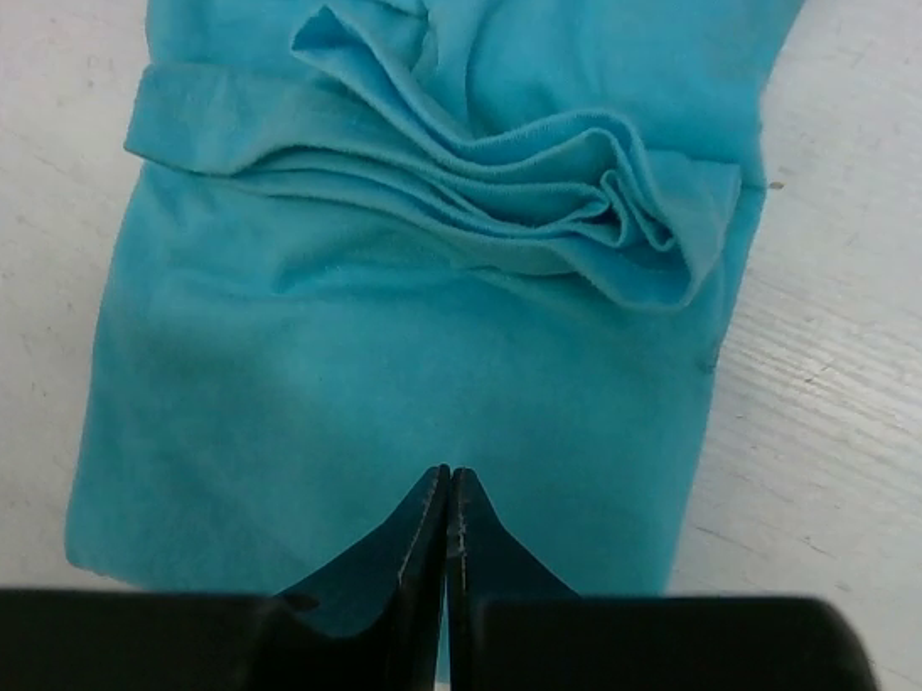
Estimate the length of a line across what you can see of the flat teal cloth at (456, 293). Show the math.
Physical size ≈ 18.0 cm
Edge pixels: (105, 290), (737, 296)
Apparent size = √((737 − 105)² + (296 − 290)²) = 632 px
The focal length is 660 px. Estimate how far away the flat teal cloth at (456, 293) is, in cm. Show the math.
Depth = focal length × physical size ÷ apparent size = 660 × 18.0 ÷ 632 = 18.8 cm
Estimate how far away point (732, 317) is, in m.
0.17
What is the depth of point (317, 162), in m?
0.16
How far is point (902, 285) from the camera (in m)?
0.16
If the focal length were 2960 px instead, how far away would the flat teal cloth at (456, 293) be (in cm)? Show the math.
Depth = focal length × physical size ÷ apparent size = 2960 × 18.0 ÷ 632 = 84.3 cm
